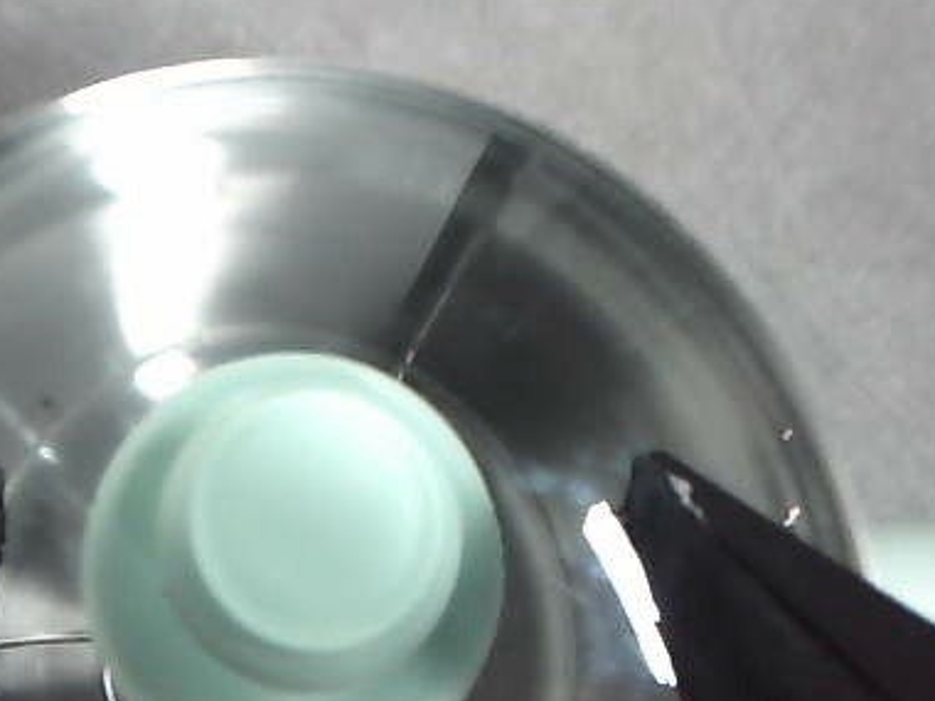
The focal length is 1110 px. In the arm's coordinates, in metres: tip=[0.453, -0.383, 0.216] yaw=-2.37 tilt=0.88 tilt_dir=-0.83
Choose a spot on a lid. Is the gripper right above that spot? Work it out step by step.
Lid: pixel (296, 559)
Spot straight below the gripper: (327, 493)
Offset right in the picture: about -0.004 m
Offset up in the picture: about -0.010 m
Picture right, in the arm's axes = (cos(yaw), sin(yaw)) = (cos(-2.37), sin(-2.37)) = (-0.717, -0.697)
Picture up, in the arm's axes = (-sin(yaw), cos(yaw)) = (0.697, -0.717)
Move = offset right * picture right + offset up * picture up = -0.004 * (-0.717, -0.697) + (-0.010) * (0.697, -0.717) = (-0.004, 0.010) m
Target = tip + move = (0.453, -0.383) + (-0.004, 0.010) = (0.449, -0.373) m
Distance to move = sqrt((-0.004)^2 + 0.010^2) = 0.011 m
Lined up (within 0.02 m)? 0.011 < 0.02, so yes
